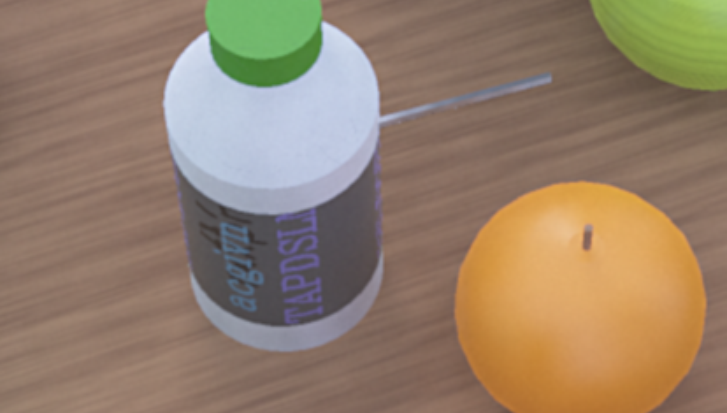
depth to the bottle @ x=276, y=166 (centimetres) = 65
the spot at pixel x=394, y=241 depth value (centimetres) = 75
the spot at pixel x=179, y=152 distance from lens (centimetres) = 66
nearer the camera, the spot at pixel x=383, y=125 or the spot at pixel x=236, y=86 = spot at pixel x=236, y=86
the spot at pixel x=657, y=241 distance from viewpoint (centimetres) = 68
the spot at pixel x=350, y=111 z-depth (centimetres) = 66
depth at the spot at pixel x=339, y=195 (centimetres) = 67
